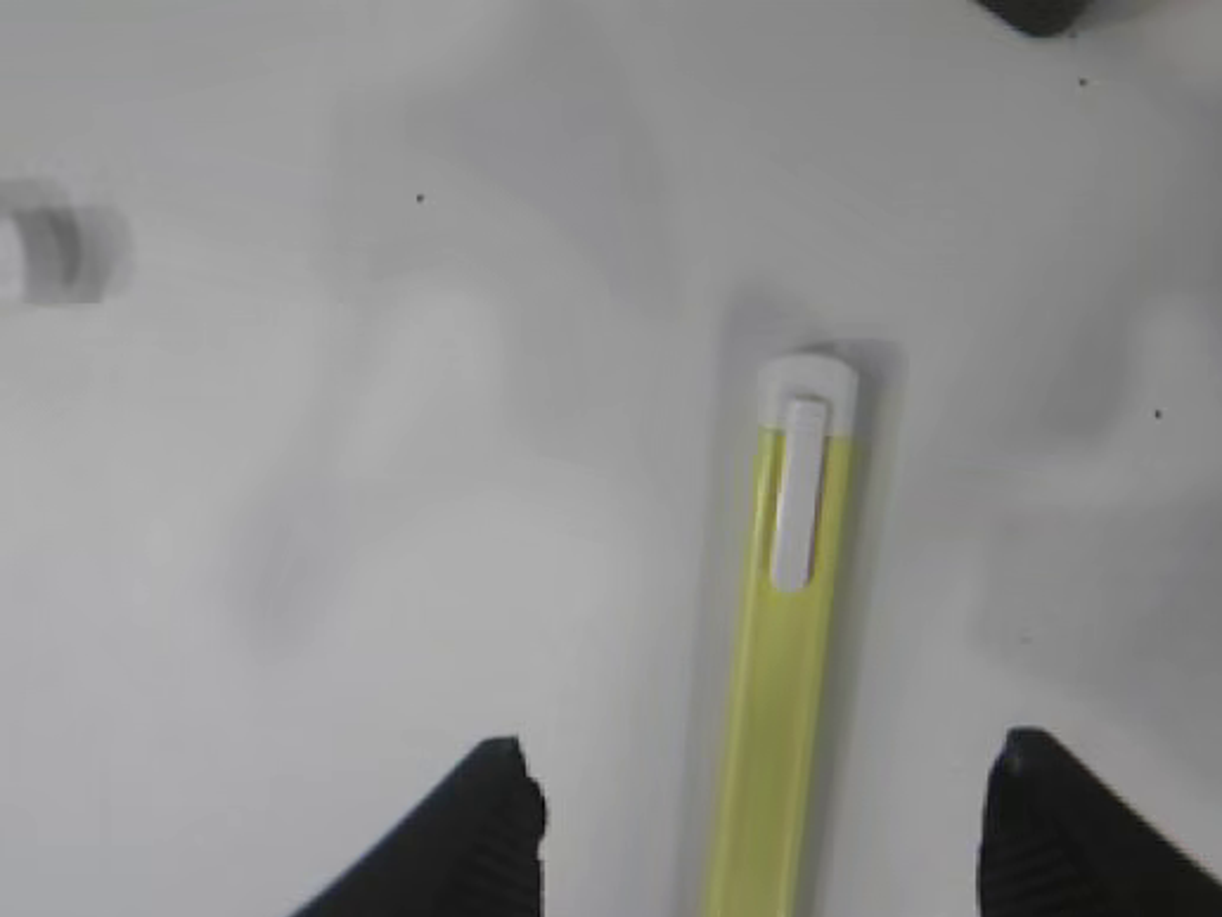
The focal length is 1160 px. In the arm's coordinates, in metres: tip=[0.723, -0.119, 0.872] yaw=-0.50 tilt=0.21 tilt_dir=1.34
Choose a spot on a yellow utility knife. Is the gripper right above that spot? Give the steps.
Yellow utility knife: at (780, 759)
Going straight down, the gripper lands at: (766, 598)
Offset right in the image ≈ 0.003 m
Offset up in the image ≈ -0.027 m
Image right, in the arm's axes = (cos(yaw), sin(yaw)) = (cos(-0.50), sin(-0.50)) = (0.878, -0.479)
Image up, in the arm's axes = (-sin(yaw), cos(yaw)) = (0.479, 0.878)
Move = offset right · image right + offset up · image up = 0.003 · (0.878, -0.479) + (-0.027) · (0.479, 0.878) = (-0.010, -0.025) m
Target = tip + move = (0.723, -0.119) + (-0.010, -0.025) = (0.713, -0.144) m
Length of the move = √((-0.010)² + (-0.025)²) = 0.027 m
Lined up (within 0.02 m)? 0.027 ≥ 0.02, so no
